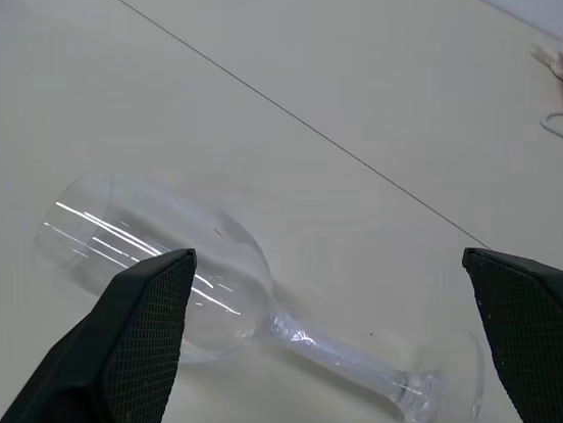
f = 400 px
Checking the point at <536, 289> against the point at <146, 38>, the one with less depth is the point at <536, 289>.
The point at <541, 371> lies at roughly 7 centimetres from the camera.
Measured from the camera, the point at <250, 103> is 32 centimetres away.
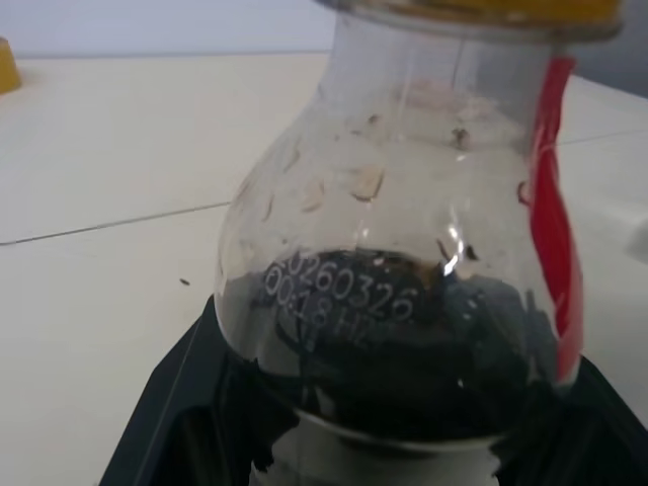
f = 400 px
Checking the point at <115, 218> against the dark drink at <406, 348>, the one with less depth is the dark drink at <406, 348>.
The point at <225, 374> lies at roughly 6 centimetres from the camera.
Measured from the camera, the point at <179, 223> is 24 centimetres away.
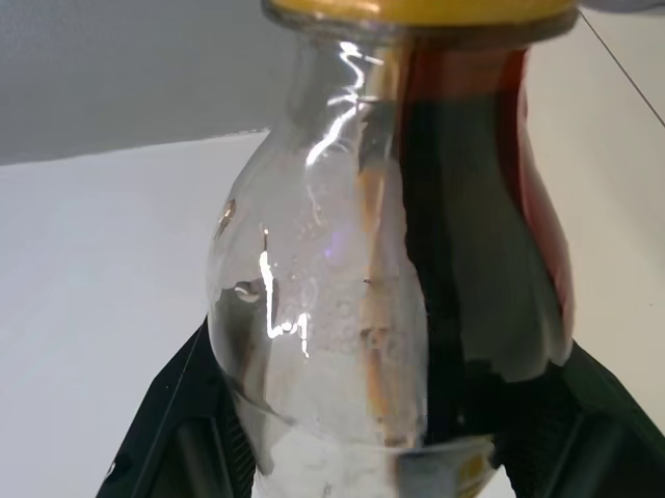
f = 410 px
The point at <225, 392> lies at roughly 7 centimetres from the camera.
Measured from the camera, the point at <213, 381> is 7 centimetres away.
